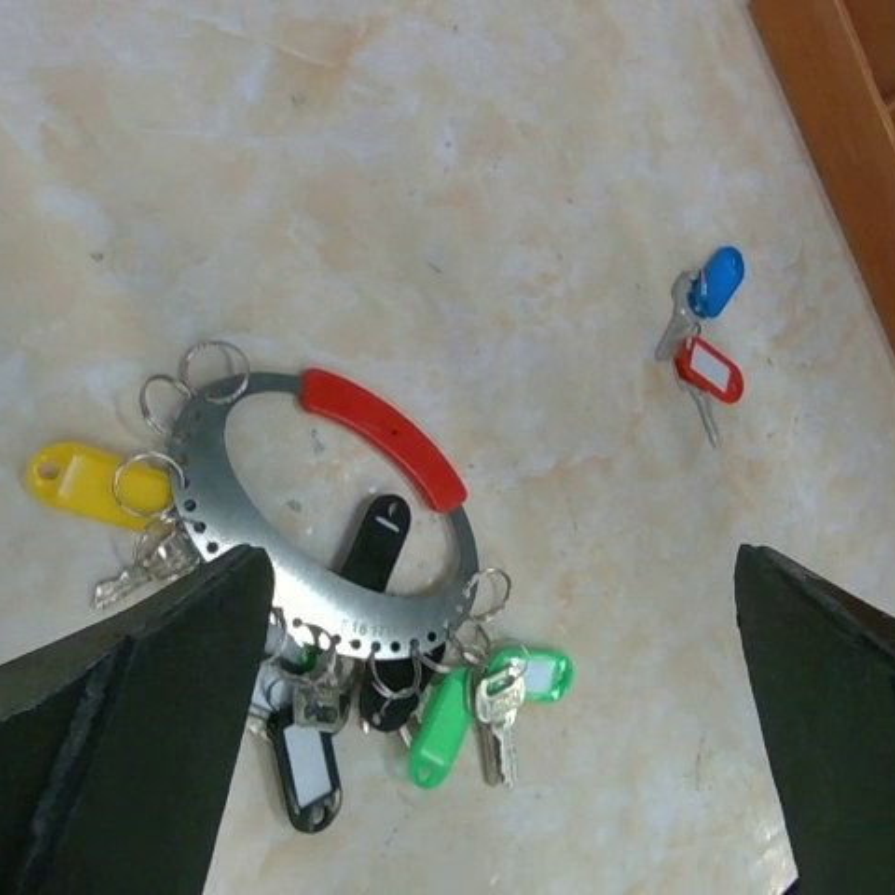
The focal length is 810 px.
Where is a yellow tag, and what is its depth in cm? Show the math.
Location: (68, 476)
Edge pixels: (89, 518), (108, 453)
Apparent span = √((108 − 89)² + (518 − 453)²) = 68 px
Actual span ≈ 2.2 cm
Distance from the camera = focal length × actual span ÷ apparent span = 810 × 2.2 ÷ 68 = 26.2 cm
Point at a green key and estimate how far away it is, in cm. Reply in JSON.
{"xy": [550, 670], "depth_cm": 35.0}
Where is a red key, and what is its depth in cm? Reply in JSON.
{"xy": [705, 368], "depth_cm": 41.6}
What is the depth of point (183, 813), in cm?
10.7
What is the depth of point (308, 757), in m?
0.293
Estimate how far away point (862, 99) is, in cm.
44.2
